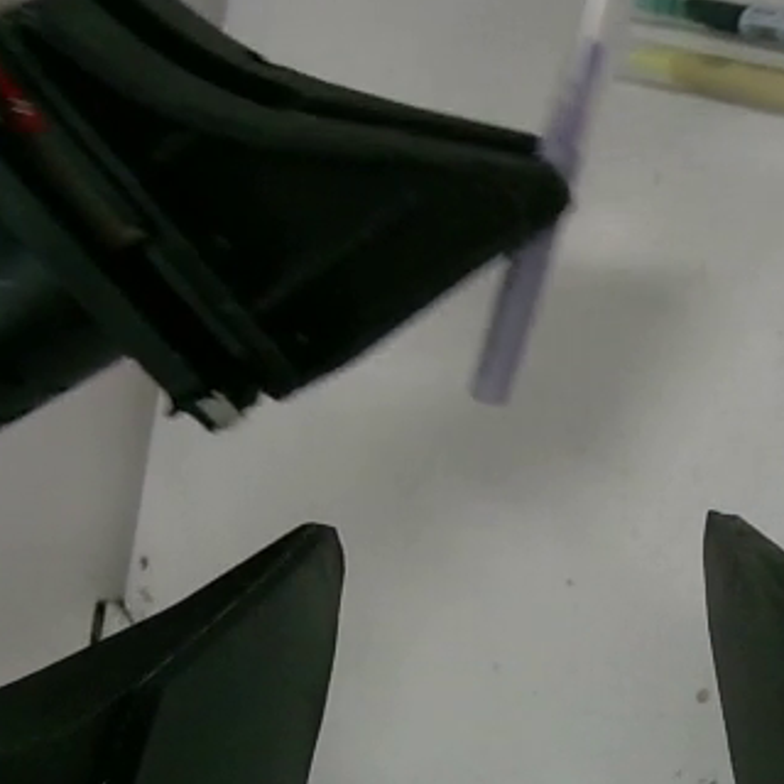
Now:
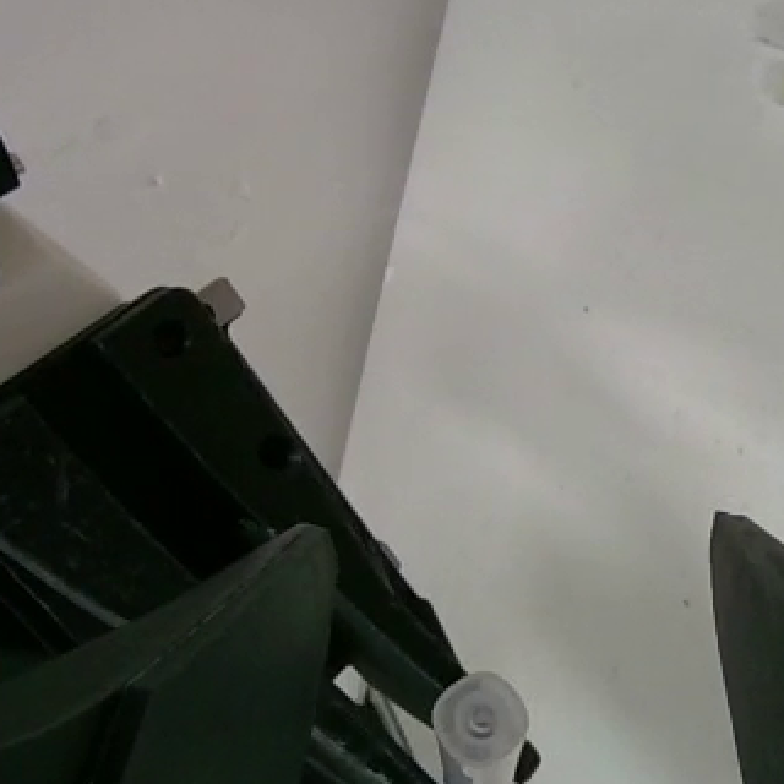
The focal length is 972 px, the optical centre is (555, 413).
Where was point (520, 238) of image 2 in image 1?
hidden
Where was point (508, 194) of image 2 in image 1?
hidden
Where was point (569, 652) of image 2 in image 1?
[442, 658]
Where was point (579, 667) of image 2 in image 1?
[455, 671]
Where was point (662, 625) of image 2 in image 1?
[546, 611]
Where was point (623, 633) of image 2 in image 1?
[502, 626]
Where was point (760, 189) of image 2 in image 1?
[610, 157]
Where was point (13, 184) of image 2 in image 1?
moved
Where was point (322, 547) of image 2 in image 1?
on the gripper
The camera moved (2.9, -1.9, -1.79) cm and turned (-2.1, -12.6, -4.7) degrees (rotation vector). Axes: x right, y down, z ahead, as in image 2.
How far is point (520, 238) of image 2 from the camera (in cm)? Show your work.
Match in image 1: hidden, so can't triangulate
Estimated depth: about 53.6 cm
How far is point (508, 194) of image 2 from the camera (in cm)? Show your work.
Match in image 1: hidden, so can't triangulate
Estimated depth: about 55.7 cm
